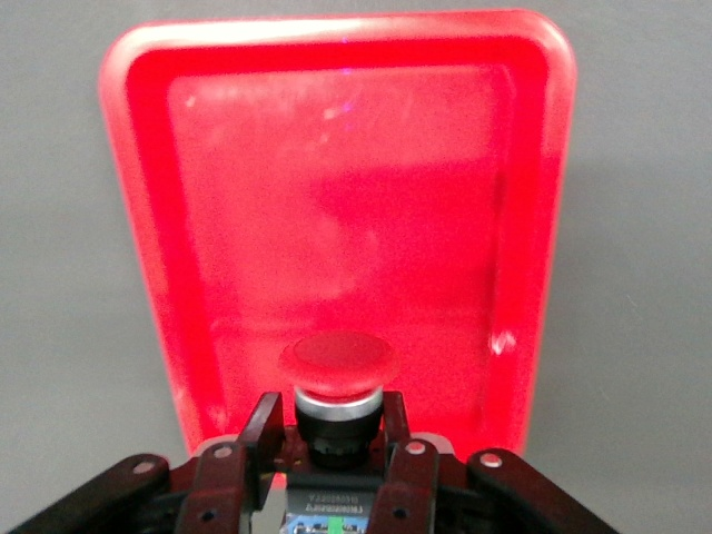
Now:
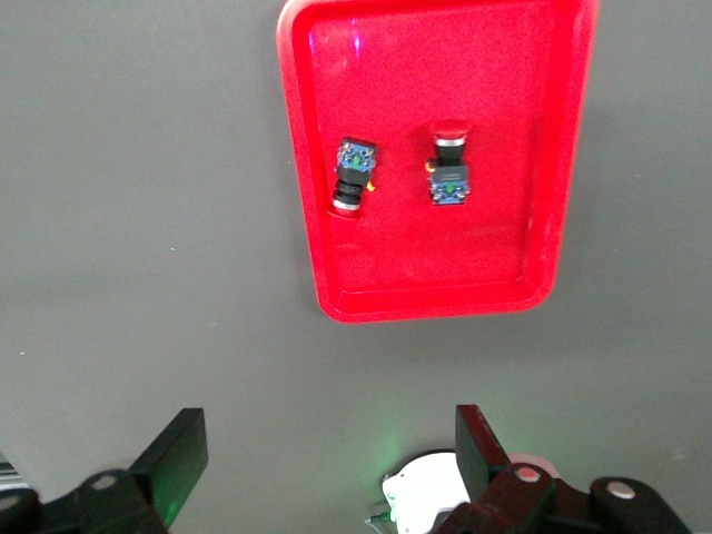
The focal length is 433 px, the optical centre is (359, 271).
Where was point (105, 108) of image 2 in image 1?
out of view
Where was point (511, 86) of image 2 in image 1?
[459, 173]
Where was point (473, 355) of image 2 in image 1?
hidden
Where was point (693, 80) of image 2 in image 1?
[710, 177]
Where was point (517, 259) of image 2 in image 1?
[477, 399]
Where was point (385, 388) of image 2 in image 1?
out of view
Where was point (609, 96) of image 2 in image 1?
[596, 192]
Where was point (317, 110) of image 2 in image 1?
[186, 196]
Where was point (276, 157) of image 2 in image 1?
[133, 255]
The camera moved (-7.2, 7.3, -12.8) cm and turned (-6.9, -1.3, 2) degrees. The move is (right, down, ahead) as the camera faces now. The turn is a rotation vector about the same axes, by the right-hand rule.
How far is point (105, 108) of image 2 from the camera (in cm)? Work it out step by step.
Same point in image 1: out of view, so can't triangulate
Depth by eye ≈ 41.2 cm
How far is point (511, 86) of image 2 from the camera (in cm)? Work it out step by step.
Same point in image 1: (459, 173)
Lens distortion: small
Without the rotation = (459, 173) rotated by (6.9, 1.3, -2) degrees = (469, 112)
Parallax in x = 469 − 511 = -42 px
Pixels from centre = 469 − 359 = 110 px
Depth = (focal length × move right − pixels from centre × move ahead) / parallax = (433 × (-7.2) − 110 × (-12.8)) / (-42) = (-3117.6 − (-1408)) / (-42) = -1709.6 / (-42) = 40.7 cm
